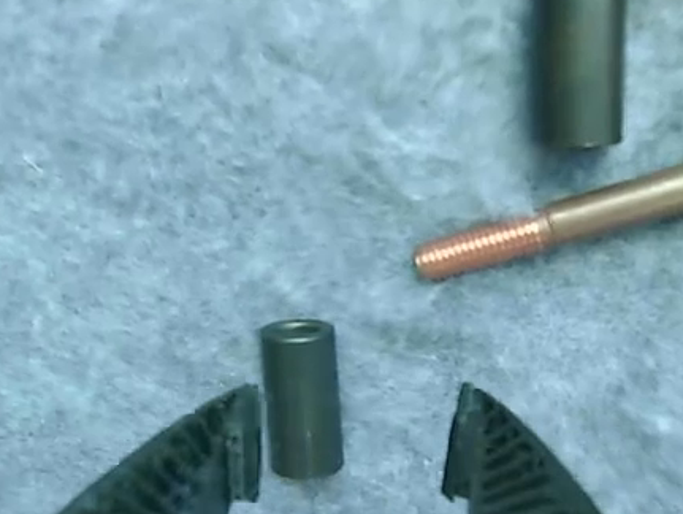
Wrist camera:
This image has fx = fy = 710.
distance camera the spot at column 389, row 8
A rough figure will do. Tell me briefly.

Depth: 157 mm.

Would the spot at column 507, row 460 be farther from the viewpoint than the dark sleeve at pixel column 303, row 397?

No.

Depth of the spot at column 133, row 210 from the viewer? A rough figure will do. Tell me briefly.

About 175 mm.

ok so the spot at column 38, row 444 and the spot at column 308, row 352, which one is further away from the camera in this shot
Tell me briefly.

It's the spot at column 38, row 444.

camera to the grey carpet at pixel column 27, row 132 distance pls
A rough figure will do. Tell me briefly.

176 mm.

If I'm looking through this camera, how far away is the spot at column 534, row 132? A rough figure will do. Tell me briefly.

Its depth is about 156 mm.

